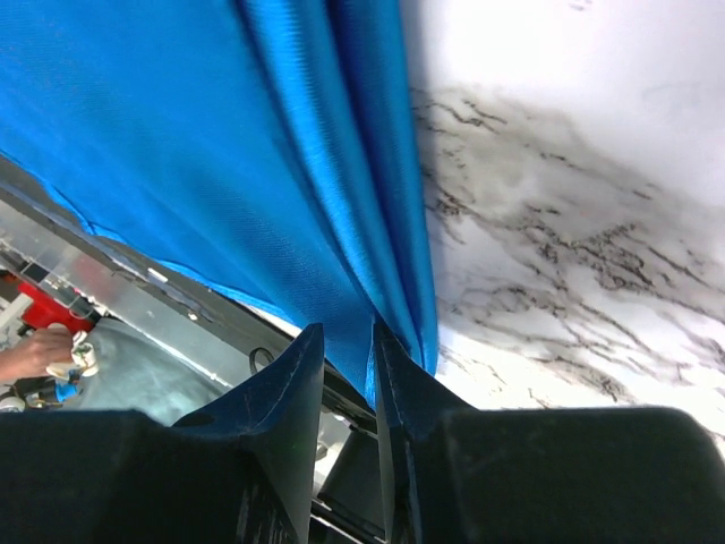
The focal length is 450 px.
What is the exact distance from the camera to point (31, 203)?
0.33 m

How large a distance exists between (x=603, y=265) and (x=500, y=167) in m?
0.03

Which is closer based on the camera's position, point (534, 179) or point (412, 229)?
point (534, 179)

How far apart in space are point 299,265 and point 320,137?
6.5 centimetres

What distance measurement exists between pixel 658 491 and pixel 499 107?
0.06 m

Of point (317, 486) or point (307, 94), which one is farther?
point (317, 486)

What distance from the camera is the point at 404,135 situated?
8.2 centimetres

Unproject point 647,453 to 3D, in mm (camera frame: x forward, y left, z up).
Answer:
(32, -20, -13)

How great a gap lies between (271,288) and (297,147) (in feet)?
0.30

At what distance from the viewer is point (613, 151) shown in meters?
0.07

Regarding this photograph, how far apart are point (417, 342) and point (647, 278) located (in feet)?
0.23

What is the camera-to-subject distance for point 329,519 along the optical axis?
0.29 meters

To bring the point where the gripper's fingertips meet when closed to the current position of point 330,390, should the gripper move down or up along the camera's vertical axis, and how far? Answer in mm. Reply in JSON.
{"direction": "down", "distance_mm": 65}

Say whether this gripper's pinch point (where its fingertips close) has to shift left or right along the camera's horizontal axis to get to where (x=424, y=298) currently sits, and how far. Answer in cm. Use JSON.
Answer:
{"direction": "right", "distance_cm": 2.2}

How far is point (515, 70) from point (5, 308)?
222.2 centimetres

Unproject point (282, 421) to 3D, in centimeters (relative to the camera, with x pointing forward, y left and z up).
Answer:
(8.1, 1.5, -2.7)

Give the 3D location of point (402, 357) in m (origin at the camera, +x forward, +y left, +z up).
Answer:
(0.109, -0.009, -0.020)

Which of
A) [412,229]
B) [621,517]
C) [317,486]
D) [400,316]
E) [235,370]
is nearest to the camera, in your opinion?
[621,517]

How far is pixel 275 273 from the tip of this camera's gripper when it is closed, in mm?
35

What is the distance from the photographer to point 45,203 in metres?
0.31

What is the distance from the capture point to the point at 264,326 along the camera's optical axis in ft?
0.96

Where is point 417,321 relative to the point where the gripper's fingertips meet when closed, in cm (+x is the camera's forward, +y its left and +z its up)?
(-1.7, -2.1, 0.6)

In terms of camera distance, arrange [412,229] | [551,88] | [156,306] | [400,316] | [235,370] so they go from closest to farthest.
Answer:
[551,88] < [412,229] < [400,316] < [156,306] < [235,370]

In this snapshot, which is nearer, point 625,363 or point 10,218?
point 625,363

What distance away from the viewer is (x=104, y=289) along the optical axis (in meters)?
0.54

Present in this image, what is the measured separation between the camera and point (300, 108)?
0.08m

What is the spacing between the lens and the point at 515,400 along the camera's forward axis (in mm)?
172
